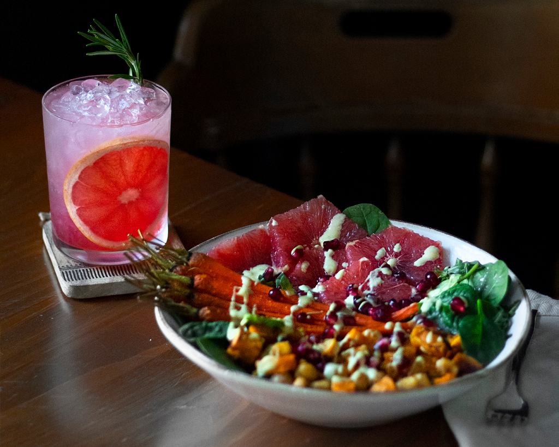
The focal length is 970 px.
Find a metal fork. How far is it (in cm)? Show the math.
Position in the image: (511, 395)
Edge pixels: (502, 424), (534, 309)
Size in the image = sqrt((534 - 502)^2 + (424 - 309)^2) = 119 px
Real size: about 6.8 cm
Depth = focal length * real size / size in the image = 970 * 6.8 / 119 = 55.4 cm
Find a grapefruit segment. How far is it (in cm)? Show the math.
Position in the image: (119, 191)
Edge pixels: (84, 234), (162, 141)
Size in the image = sqrt((162 - 84)^2 + (234 - 141)^2) = 121 px
Real size: about 8.1 cm
Depth = focal length * real size / size in the image = 970 * 8.1 / 121 = 64.9 cm
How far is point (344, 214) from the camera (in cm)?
66.5
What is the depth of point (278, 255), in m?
0.632
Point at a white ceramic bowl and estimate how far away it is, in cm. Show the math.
Position in the image: (354, 403)
Edge pixels: (222, 383), (527, 330)
Size in the image = sqrt((527 - 222)^2 + (383 - 330)^2) = 310 px
Real size: about 16.2 cm
Depth = focal length * real size / size in the image = 970 * 16.2 / 310 = 50.7 cm
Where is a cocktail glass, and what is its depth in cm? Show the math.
Position in the image: (106, 166)
Edge pixels: (105, 263), (108, 77)
Size in the image = sqrt((108 - 105)^2 + (263 - 77)^2) = 186 px
Real size: about 12.4 cm
Depth = focal length * real size / size in the image = 970 * 12.4 / 186 = 64.7 cm
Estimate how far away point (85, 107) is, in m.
0.636
